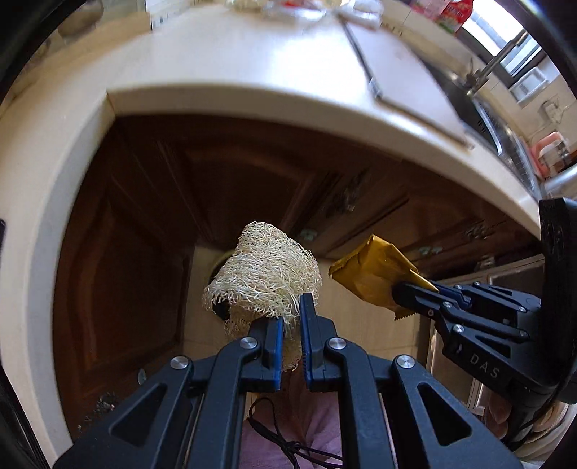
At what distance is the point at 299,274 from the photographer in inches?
5.35

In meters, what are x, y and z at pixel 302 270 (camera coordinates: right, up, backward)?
(0.010, -0.016, -0.141)

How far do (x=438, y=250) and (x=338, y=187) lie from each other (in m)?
0.52

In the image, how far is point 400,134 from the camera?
189 mm

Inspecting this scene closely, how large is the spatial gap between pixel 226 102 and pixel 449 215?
1.447 feet

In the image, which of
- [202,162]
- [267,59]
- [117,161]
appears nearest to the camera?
[267,59]

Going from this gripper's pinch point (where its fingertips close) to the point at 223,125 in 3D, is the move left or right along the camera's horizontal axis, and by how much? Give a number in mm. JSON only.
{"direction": "left", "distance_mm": 68}

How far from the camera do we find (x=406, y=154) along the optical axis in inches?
8.44

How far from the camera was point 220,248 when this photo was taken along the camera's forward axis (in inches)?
32.24

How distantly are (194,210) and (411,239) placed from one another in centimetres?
56.2

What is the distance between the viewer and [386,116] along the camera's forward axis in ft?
0.59

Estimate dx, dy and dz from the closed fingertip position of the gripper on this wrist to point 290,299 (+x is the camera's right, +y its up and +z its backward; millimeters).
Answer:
(2, 6, 16)

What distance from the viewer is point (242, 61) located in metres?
0.16

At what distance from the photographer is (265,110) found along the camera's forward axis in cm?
18.1

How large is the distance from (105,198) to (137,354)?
303 millimetres

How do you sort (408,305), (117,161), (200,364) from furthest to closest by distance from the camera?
1. (117,161)
2. (408,305)
3. (200,364)

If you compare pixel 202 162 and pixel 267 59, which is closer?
pixel 267 59

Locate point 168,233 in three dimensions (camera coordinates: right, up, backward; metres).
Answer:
(-0.296, 0.027, -0.502)

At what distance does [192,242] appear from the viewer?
75.0cm

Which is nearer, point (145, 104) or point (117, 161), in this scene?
point (145, 104)

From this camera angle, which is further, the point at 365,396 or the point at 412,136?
the point at 412,136

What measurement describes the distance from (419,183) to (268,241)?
264mm

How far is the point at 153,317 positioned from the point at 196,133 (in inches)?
16.59

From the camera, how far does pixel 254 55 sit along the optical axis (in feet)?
0.56

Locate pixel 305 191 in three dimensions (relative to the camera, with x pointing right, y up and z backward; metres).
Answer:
(0.029, 0.085, -0.344)

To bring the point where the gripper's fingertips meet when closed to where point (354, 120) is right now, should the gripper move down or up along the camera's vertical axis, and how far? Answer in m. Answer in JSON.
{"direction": "up", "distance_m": 0.154}

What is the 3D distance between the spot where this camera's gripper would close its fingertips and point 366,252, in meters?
0.07
